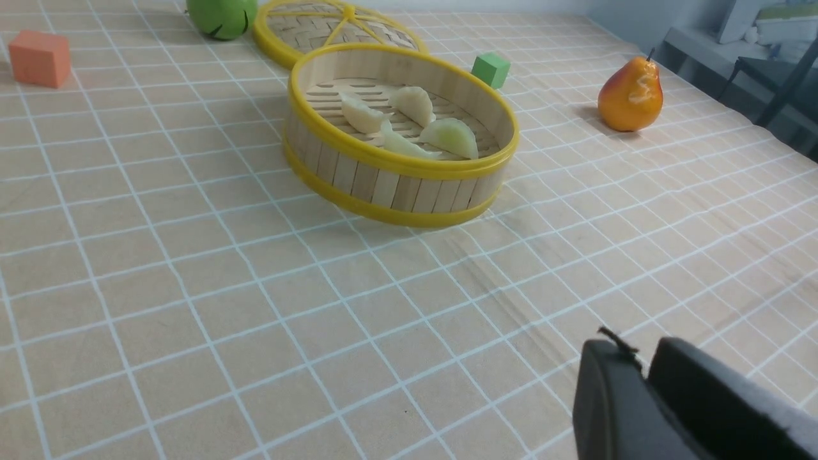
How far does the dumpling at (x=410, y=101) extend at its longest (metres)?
0.048 m
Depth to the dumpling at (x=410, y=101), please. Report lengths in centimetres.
58.6 cm
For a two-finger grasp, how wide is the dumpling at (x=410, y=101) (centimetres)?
3.1 cm
